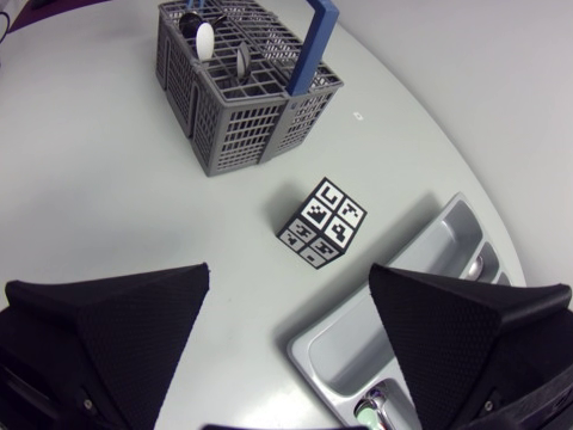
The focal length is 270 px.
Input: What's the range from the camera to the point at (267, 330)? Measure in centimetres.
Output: 25.2 centimetres or so.
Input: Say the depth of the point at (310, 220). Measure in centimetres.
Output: It's 25.1 centimetres away.
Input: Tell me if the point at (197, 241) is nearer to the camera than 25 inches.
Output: yes
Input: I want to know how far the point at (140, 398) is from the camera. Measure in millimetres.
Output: It's 54 millimetres away.
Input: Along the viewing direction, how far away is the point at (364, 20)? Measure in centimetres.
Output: Its depth is about 59.4 centimetres.
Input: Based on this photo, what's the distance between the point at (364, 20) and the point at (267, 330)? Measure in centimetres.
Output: Somewhere around 77.5 centimetres.
